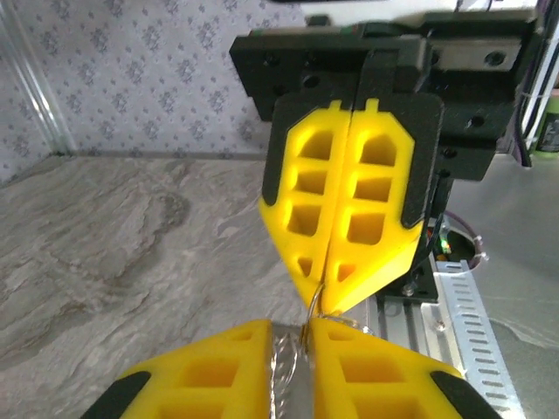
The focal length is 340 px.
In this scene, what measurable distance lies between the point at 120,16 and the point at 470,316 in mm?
782

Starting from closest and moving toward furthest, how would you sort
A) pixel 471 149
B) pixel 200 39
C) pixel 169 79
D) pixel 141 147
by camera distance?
pixel 471 149
pixel 200 39
pixel 169 79
pixel 141 147

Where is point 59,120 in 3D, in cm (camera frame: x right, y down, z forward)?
(-54.1, -21.6, 81.9)

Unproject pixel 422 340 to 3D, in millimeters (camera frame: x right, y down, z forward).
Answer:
(145, 136, 357)

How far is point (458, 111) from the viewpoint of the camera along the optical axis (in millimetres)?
124

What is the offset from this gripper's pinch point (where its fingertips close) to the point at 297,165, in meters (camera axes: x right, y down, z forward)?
(0.003, -0.049, 0.016)

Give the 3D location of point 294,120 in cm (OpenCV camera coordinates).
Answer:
(0.4, -2.9, 11.2)

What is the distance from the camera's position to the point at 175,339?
0.37 metres

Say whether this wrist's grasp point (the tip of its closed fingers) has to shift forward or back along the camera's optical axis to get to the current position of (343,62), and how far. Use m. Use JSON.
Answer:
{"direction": "forward", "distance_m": 0.022}

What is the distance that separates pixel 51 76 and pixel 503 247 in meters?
0.94

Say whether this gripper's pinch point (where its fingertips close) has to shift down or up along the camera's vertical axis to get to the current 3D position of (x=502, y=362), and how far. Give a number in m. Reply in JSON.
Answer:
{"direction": "down", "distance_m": 0.115}

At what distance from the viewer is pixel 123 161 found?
0.74 meters

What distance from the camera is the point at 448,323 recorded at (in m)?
0.37

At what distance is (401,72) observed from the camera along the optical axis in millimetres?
104

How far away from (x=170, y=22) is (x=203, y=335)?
0.59 meters

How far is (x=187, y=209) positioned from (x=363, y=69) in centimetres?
50.8

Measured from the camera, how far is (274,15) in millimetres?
622

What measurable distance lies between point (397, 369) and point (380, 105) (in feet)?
0.24

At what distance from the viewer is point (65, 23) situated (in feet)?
2.26

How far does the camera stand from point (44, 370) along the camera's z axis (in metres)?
0.35

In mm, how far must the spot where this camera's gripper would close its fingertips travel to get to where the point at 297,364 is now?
276

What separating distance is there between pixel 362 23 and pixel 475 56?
0.04 metres

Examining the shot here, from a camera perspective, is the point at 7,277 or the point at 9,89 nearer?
the point at 7,277

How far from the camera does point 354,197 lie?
106mm

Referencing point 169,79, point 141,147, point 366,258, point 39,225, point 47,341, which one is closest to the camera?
point 366,258

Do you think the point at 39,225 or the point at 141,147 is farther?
the point at 141,147

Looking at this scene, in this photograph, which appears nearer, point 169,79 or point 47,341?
point 47,341
